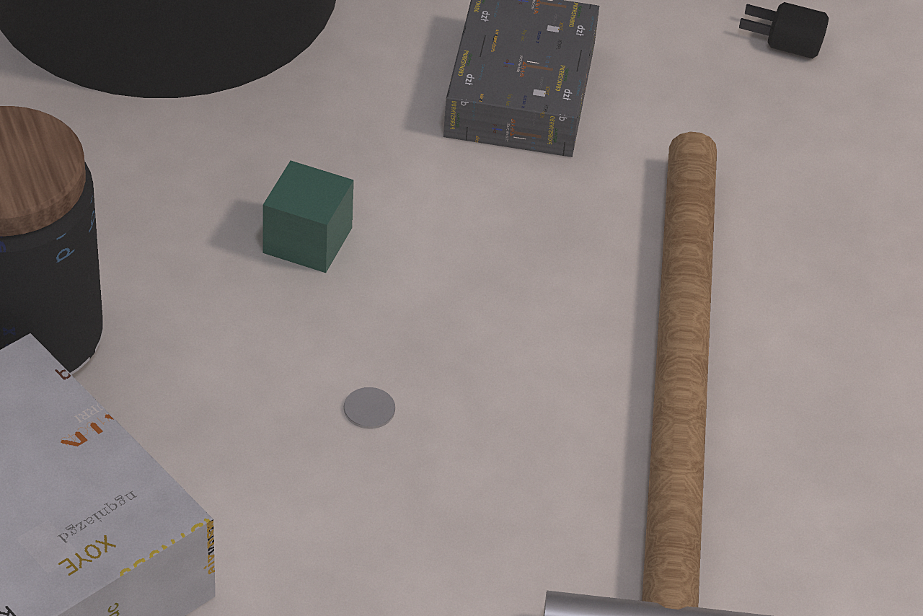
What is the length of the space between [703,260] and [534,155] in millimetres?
126

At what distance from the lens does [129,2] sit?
4.232ft

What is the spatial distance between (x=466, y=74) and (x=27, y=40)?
234mm

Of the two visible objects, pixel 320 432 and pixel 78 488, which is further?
pixel 320 432

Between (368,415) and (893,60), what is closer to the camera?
(368,415)

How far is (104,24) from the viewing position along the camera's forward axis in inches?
51.32

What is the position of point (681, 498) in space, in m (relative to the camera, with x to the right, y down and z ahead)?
(0.099, 0.086, 1.145)

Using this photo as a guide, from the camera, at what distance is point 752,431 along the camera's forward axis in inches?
47.54

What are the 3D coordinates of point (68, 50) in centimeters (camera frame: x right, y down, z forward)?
(-20.6, -13.5, 132.8)

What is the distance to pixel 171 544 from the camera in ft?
3.518

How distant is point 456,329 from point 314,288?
75mm

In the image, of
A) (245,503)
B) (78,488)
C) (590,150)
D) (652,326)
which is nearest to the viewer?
(78,488)

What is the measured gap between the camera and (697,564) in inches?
44.41

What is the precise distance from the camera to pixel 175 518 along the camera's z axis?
3.547ft

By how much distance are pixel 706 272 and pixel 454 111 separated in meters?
0.166

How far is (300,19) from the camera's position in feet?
4.432

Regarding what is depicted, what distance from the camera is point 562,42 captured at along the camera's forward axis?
52.94 inches
